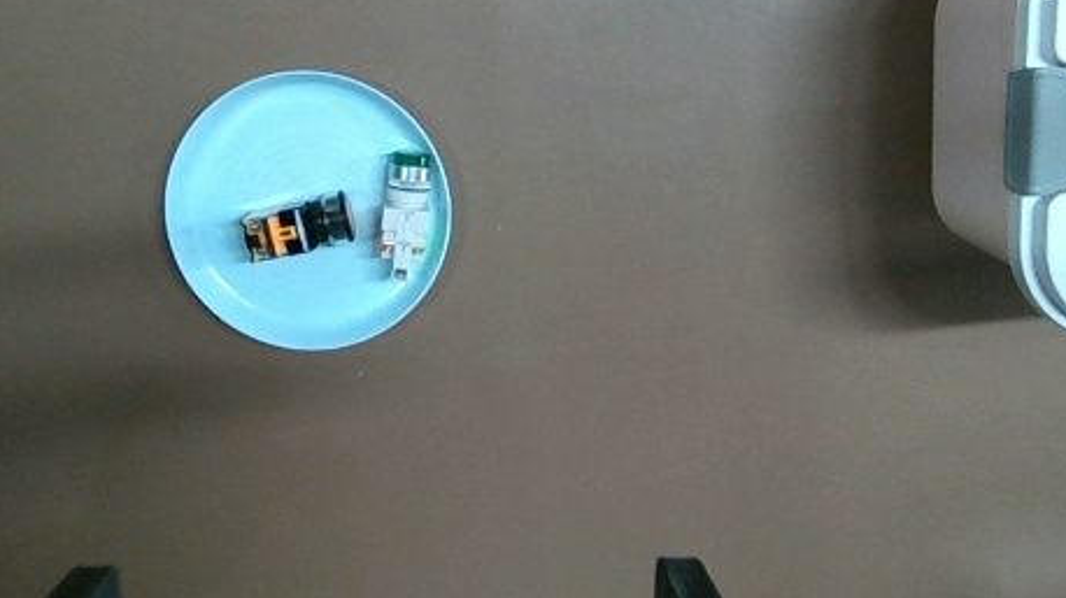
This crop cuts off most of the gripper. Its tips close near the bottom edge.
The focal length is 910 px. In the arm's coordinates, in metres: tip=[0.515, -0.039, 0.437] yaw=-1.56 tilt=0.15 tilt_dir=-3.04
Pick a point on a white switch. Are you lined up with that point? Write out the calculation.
White switch: at (403, 208)
Where the gripper would land: (426, 182)
Offset right in the image ≈ -0.014 m
Offset up in the image ≈ -0.015 m
Image right, in the arm's axes = (cos(yaw), sin(yaw)) = (cos(-1.56), sin(-1.56)) = (0.011, -1.000)
Image up, in the arm's axes = (-sin(yaw), cos(yaw)) = (1.000, 0.011)
Move = offset right * image right + offset up * image up = -0.014 * (0.011, -1.000) + (-0.015) * (1.000, 0.011) = (-0.015, 0.014) m
Goal = tip + move = (0.515, -0.039) + (-0.015, 0.014) = (0.500, -0.025) m
Distance to move = sqrt((-0.015)^2 + 0.014^2) = 0.021 m
Lined up (within 0.02 m)? 0.021 >= 0.02, so no
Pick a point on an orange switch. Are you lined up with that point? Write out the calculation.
Orange switch: at (299, 233)
Where the gripper would land: (426, 182)
Offset right in the image ≈ -0.081 m
Offset up in the image ≈ -0.029 m
Image right, in the arm's axes = (cos(yaw), sin(yaw)) = (cos(-1.56), sin(-1.56)) = (0.011, -1.000)
Image up, in the arm's axes = (-sin(yaw), cos(yaw)) = (1.000, 0.011)
Move = offset right * image right + offset up * image up = -0.081 * (0.011, -1.000) + (-0.029) * (1.000, 0.011) = (-0.030, 0.081) m
Goal = tip + move = (0.515, -0.039) + (-0.030, 0.081) = (0.485, 0.042) m
Distance to move = sqrt((-0.030)^2 + 0.081^2) = 0.086 m
Lined up (within 0.02 m)? 0.086 >= 0.02, so no
